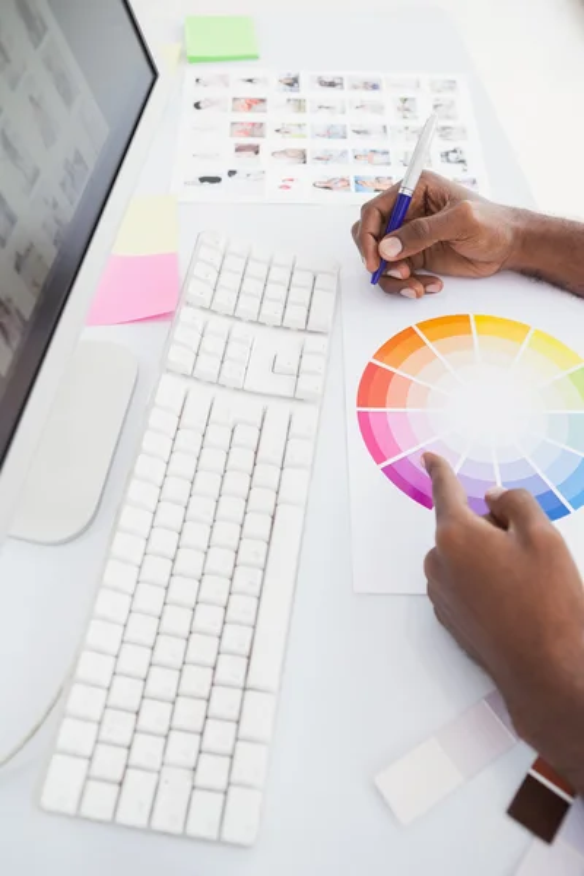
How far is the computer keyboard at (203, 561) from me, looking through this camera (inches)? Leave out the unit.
31.0
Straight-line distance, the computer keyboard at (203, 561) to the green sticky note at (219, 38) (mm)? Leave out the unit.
579
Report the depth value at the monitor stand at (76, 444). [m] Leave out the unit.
0.850
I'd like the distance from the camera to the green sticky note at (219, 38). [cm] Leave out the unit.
114.8
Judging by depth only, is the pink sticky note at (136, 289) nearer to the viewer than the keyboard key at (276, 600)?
No.
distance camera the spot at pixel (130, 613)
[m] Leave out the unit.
0.764
